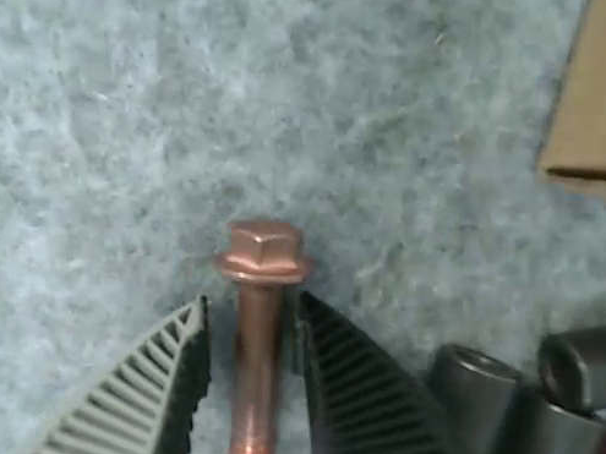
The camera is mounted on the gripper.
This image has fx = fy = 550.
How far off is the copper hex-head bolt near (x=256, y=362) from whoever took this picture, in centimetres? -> 11 centimetres
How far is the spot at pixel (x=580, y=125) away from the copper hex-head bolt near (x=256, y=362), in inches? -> 3 inches
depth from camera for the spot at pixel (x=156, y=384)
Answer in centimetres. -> 9 centimetres
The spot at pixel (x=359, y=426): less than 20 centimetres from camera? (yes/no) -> yes
